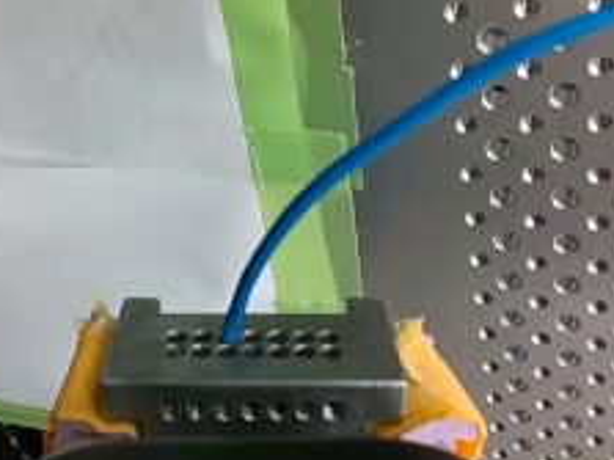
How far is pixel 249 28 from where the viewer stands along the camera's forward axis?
0.921ft

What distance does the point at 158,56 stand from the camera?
0.305 metres

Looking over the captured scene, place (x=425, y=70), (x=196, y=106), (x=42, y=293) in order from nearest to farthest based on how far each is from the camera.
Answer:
(x=425, y=70) → (x=196, y=106) → (x=42, y=293)

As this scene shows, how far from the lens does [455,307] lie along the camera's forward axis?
33.7 centimetres

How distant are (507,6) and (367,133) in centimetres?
6.6

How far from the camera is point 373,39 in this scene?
0.885 feet

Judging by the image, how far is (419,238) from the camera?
319mm

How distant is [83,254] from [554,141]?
0.773 ft

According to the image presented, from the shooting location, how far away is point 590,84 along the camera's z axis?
25.8 centimetres

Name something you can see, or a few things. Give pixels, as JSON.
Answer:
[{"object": "blue cable", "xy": [477, 81]}]

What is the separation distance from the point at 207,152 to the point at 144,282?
3.93 inches

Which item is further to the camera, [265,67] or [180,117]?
[180,117]

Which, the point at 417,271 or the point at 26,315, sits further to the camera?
the point at 26,315

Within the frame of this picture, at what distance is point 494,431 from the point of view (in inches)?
15.01

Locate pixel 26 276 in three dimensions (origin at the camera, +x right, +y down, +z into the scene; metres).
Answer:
(-0.154, 0.026, 0.443)

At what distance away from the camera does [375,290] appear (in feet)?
1.132

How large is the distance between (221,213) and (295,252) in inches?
1.38

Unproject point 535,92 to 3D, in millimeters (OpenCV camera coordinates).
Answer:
(70, -43, 265)
